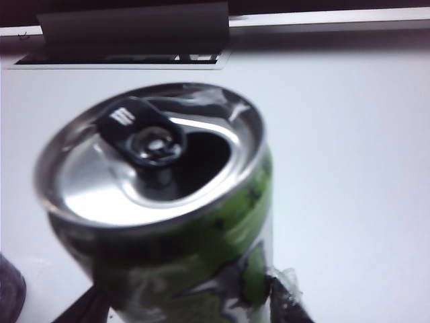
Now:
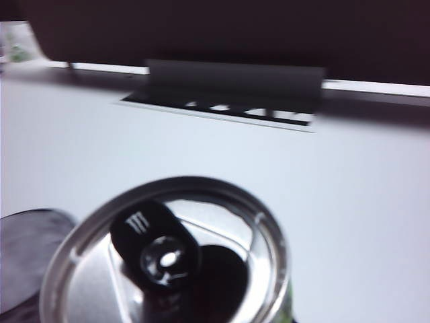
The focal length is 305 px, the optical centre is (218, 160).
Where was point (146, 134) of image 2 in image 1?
[44, 95]
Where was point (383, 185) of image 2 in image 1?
[284, 107]
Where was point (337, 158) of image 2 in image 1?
[243, 89]
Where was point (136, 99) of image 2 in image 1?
[34, 61]
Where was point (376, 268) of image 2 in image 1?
[275, 179]
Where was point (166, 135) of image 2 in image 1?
[67, 92]
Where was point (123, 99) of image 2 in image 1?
[17, 63]
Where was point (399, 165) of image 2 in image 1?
[299, 87]
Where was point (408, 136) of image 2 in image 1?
[308, 61]
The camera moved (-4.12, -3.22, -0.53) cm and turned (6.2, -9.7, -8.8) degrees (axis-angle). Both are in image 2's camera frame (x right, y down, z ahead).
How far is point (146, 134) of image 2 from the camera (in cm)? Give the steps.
In image 1: (44, 95)
Lens distortion: small
With the camera's turn undone = (44, 95) rotated by (-6.2, 9.7, 8.8) degrees = (118, 113)
Disparity in x = 118 − 146 = -28 px
Pixels from centre = 118 − 218 = -100 px
Depth = (focal length × move right − pixels from centre × move ahead) ÷ disparity = (305 × (-4.12) − (-100) × (-0.53)) ÷ (-28) = (-1256.6 − 53) ÷ (-28) = -1309.6 ÷ (-28) = 46.8 cm
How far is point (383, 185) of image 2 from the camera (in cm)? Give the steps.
In image 1: (284, 107)
Lens distortion: small
With the camera's turn undone = (284, 107) rotated by (-6.2, 9.7, 8.8) degrees = (345, 154)
Disparity in x = 345 − 383 = -38 px
Pixels from centre = 345 − 218 = 127 px
Depth = (focal length × move right − pixels from centre × move ahead) ÷ disparity = (305 × (-4.12) − 127 × (-0.53)) ÷ (-38) = (-1256.6 − (-67.31)) ÷ (-38) = -1189.29 ÷ (-38) = 31.3 cm
